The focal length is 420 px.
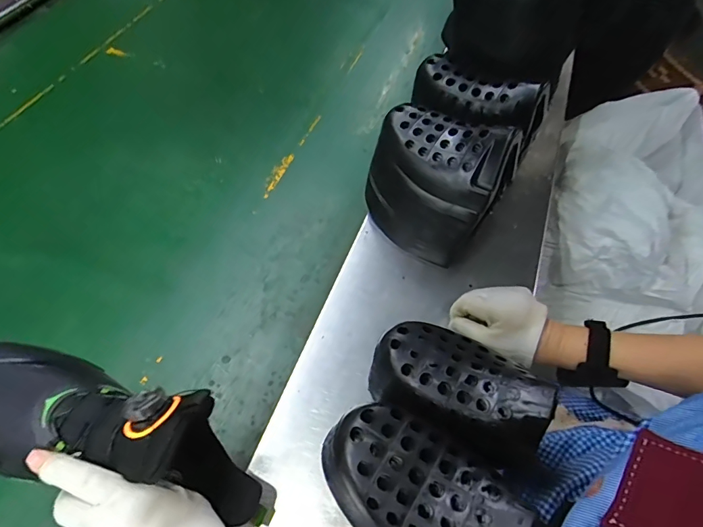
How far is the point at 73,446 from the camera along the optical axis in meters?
0.302

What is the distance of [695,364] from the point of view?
1.309 feet

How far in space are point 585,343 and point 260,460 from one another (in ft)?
1.143

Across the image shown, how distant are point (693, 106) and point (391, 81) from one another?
0.602 metres

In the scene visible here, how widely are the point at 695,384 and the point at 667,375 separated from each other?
2.2 centimetres

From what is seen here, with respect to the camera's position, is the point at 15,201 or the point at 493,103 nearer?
the point at 493,103

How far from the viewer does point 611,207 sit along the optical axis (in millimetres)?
590

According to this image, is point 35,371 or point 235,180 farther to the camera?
point 235,180

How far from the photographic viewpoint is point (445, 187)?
466 millimetres

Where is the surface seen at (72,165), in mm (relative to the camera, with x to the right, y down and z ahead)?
(-411, -145, 625)

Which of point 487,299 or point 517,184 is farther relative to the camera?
point 517,184

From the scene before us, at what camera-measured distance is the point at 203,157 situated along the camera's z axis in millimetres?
662

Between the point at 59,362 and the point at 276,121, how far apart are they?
0.482 metres

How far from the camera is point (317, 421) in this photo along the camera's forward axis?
437 mm

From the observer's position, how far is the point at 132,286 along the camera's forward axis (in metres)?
0.528

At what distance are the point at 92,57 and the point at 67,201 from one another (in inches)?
13.96

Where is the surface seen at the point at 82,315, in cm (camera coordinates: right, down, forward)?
(-32.6, 6.3, 51.3)

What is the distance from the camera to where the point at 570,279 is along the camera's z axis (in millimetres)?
638

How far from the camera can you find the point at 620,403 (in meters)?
0.567

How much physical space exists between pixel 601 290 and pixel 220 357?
54.1 centimetres

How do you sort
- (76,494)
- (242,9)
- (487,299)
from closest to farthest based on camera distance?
(76,494) < (487,299) < (242,9)

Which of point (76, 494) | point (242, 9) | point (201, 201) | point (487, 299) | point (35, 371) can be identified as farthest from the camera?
point (242, 9)

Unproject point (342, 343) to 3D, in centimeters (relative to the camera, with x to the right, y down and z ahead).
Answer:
(-1.0, 9.1, 48.3)
